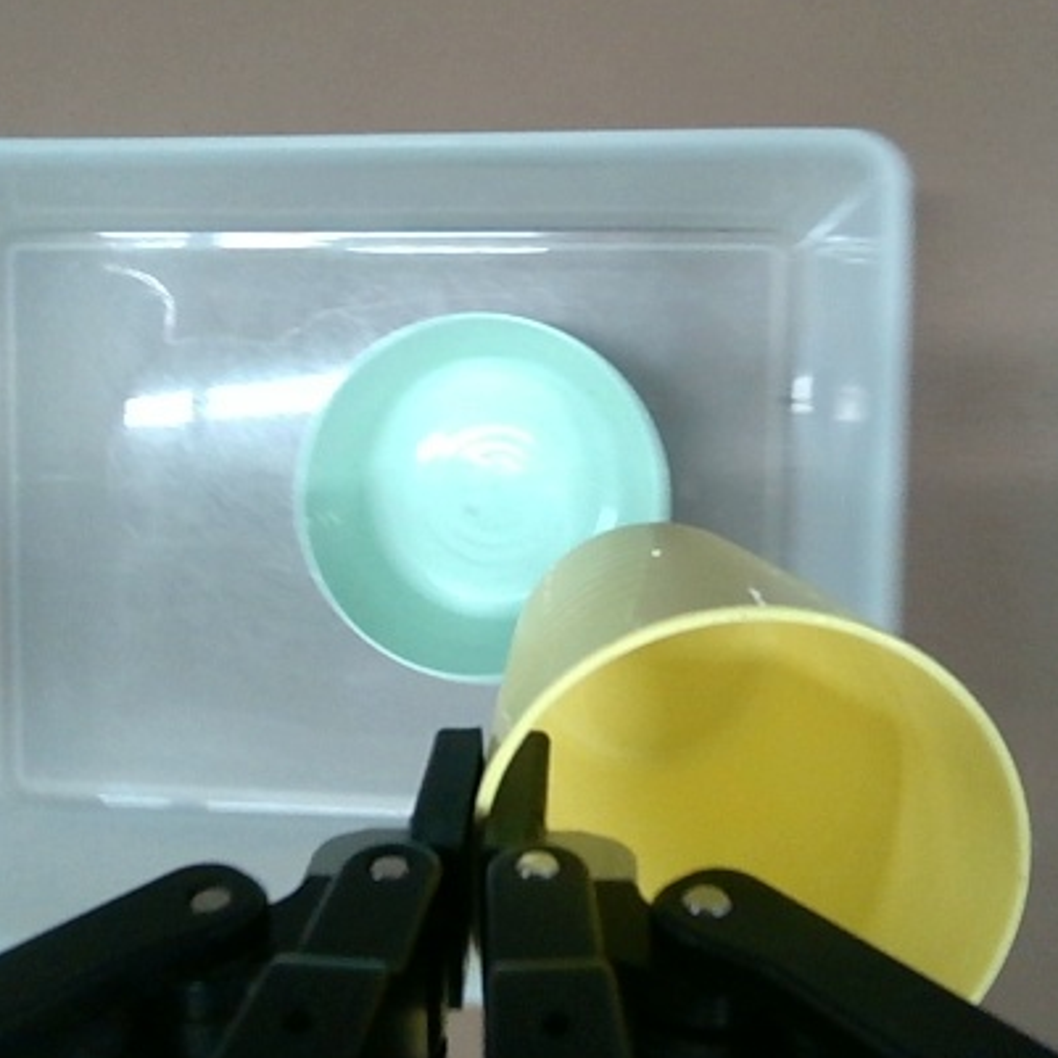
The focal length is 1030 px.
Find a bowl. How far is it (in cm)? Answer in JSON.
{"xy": [452, 486], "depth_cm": 37.8}
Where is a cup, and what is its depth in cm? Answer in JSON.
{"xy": [755, 779], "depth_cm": 20.7}
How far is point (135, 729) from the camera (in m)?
0.39
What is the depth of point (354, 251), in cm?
37.5
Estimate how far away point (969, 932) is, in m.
0.15
